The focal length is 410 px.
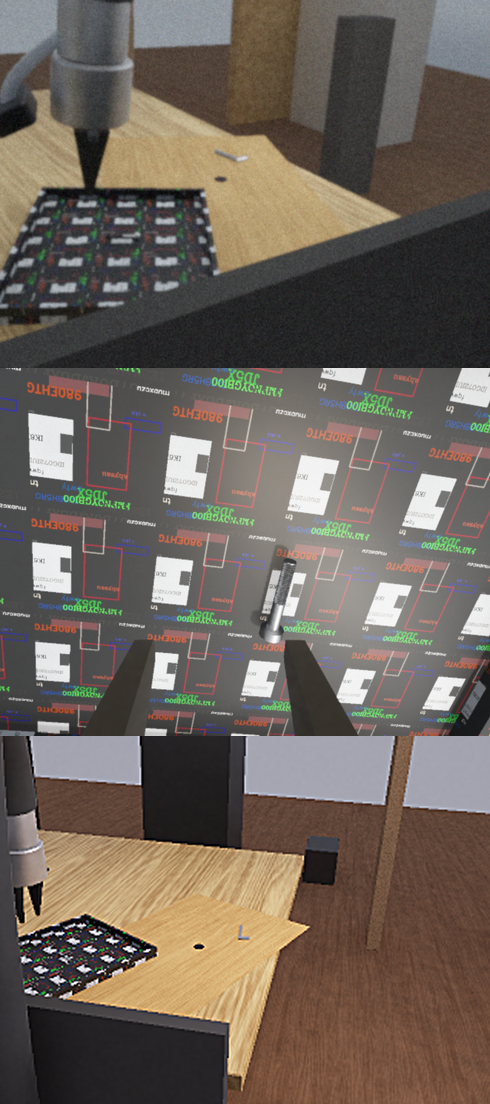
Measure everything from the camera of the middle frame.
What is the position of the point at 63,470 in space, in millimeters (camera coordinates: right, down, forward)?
(-72, -32, 155)

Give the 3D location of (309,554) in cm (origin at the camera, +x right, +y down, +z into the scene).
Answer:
(2.9, 0.1, 18.6)

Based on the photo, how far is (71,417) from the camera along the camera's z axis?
0.484 feet

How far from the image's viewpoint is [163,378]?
0.15 m

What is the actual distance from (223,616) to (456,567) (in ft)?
0.37

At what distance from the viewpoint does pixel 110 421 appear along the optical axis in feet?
0.49

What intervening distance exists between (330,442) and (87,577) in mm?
119

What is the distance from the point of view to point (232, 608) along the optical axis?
0.19 meters

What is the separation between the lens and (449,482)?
0.18 metres

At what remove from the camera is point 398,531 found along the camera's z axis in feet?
0.61

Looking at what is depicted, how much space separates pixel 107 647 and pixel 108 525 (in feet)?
0.21

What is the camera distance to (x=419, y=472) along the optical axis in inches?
6.94

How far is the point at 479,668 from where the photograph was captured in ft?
0.76

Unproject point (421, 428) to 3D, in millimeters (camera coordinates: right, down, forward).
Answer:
(70, -49, 168)

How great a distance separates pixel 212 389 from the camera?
0.494 feet
